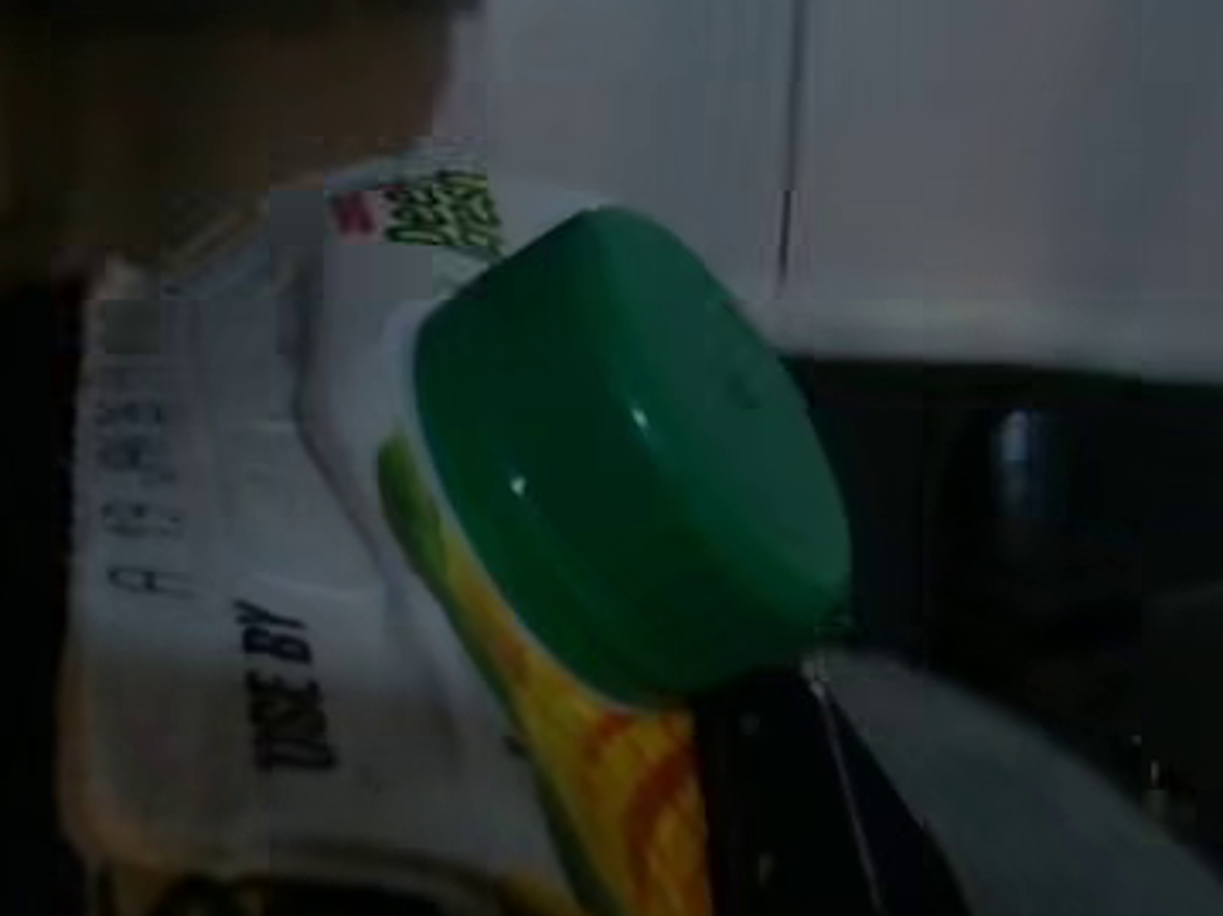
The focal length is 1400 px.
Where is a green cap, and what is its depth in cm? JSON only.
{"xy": [635, 471], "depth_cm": 7.8}
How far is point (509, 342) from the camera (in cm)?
8.6
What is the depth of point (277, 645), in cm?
7.4
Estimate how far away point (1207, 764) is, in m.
0.50
